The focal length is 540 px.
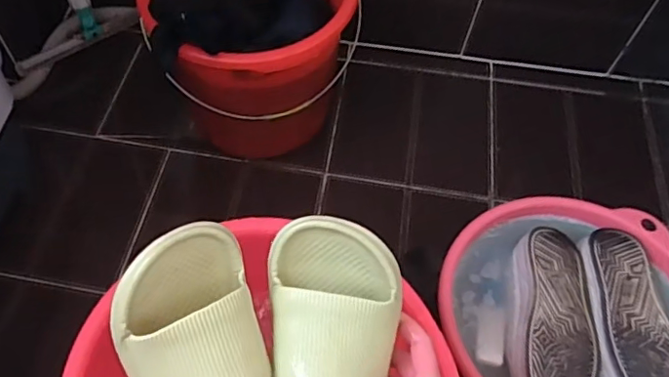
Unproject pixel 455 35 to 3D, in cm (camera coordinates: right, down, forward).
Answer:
(25.3, -32.2, 117.8)

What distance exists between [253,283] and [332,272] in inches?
2.59

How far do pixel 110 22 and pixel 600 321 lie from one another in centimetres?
106.1

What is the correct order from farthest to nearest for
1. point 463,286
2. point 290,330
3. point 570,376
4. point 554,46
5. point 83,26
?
point 554,46, point 83,26, point 463,286, point 570,376, point 290,330

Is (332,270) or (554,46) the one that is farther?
(554,46)

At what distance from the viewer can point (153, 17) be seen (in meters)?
0.768

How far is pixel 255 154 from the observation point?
41.04 inches

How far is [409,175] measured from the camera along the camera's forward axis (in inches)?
41.68

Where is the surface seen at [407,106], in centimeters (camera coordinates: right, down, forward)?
(14.4, -16.4, 111.6)

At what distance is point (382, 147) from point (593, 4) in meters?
0.492

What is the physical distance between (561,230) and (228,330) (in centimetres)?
59.5

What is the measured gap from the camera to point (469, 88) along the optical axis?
1176 millimetres

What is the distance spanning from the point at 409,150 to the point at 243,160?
325mm

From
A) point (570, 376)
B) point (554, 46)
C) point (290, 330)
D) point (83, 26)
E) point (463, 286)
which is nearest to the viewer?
point (290, 330)

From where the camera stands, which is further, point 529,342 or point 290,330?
point 529,342

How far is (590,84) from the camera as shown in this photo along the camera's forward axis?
1.176 m

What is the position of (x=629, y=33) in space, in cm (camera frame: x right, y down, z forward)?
(56.7, -29.9, 110.6)

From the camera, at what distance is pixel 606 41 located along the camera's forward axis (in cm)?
113.3

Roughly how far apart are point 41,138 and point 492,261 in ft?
2.734

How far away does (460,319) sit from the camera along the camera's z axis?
0.763 m

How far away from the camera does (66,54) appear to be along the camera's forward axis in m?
1.076

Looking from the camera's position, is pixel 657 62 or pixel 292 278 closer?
pixel 292 278

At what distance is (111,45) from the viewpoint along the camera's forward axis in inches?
43.95
